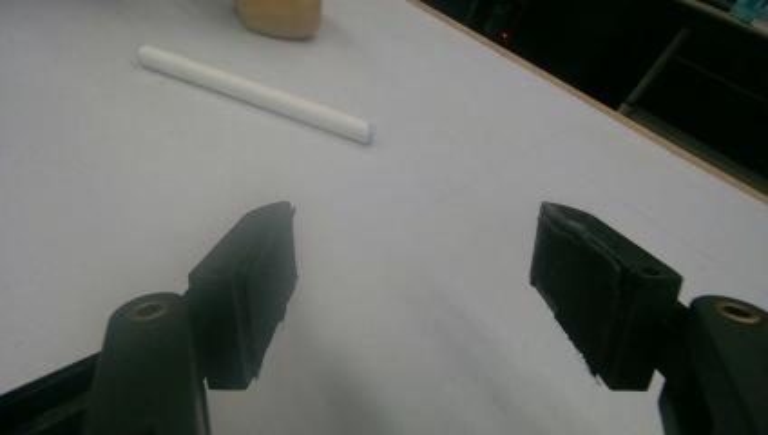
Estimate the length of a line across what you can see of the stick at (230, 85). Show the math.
True size ≈ 14.4 cm
Edge pixels: (139, 53), (371, 135)
Size in the image = √((371 - 139)² + (135 - 53)²) = 246 px
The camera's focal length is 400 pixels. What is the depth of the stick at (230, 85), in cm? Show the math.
Distance from the camera = focal length · true size / size in the image = 400 · 14.4 / 246 = 23.4 cm
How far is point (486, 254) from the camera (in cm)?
19.5
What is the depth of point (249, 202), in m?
0.177
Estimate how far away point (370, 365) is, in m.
0.137
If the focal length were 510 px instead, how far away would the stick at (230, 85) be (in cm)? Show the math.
Distance from the camera = focal length · true size / size in the image = 510 · 14.4 / 246 = 29.9 cm
